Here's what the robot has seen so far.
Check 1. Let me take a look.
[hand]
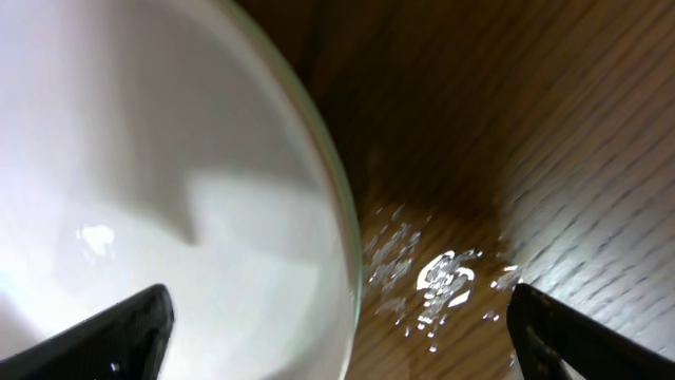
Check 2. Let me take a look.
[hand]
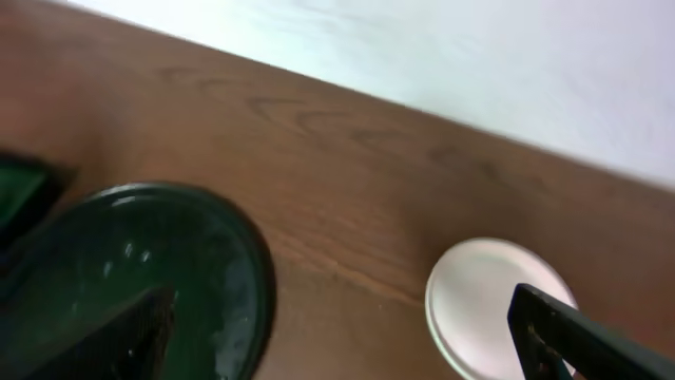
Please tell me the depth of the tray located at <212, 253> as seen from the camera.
46.0 cm.
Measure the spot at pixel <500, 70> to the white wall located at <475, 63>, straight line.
Approximately 3.7 cm.
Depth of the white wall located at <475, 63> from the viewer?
50.8 cm, roughly.
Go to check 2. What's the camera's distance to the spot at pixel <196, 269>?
Roughly 45.0 cm.
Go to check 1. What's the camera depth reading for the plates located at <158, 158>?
About 12.1 cm.
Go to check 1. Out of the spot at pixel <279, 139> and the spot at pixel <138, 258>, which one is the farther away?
I'd go with the spot at pixel <138, 258>.
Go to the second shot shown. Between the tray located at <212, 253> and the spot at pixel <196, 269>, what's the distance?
My estimate is 2.8 cm.
